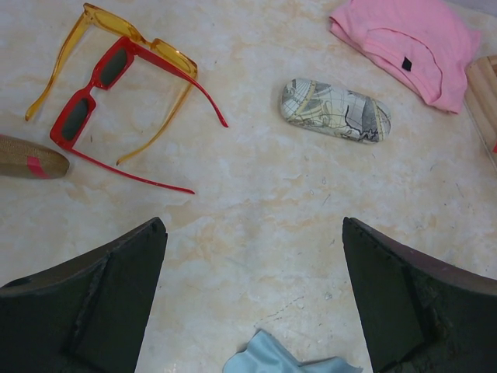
Relative to the jaws, the side-to-side position of the light blue cloth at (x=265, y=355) is 1.3 cm right.
